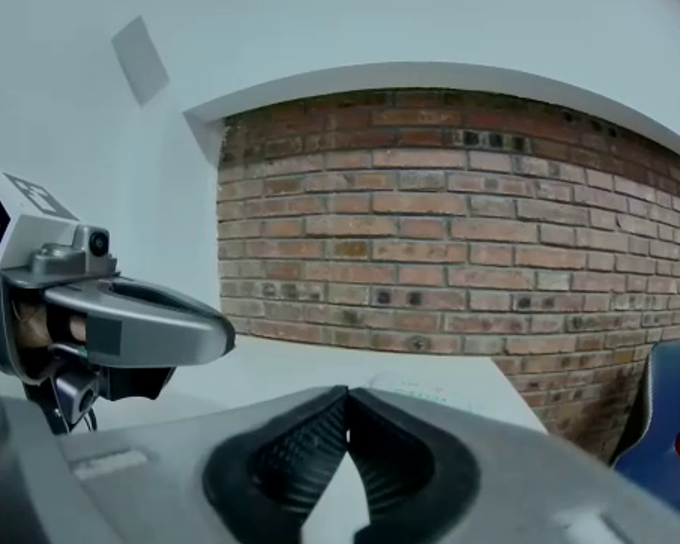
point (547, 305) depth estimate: 47.5 cm.
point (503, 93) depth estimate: 44.7 cm.
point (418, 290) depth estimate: 55.2 cm.
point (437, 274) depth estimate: 53.8 cm.
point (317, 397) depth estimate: 9.1 cm.
